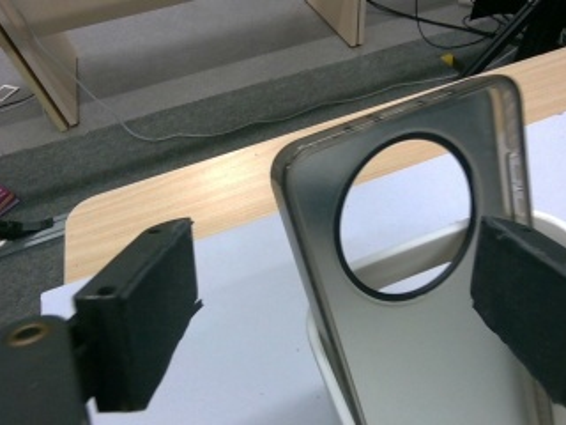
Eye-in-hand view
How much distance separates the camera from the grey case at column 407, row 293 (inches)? 4.9
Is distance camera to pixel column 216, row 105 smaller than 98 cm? no
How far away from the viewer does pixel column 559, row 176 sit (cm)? 26.1
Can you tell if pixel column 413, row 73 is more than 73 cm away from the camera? yes
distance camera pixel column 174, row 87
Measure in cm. 161.9
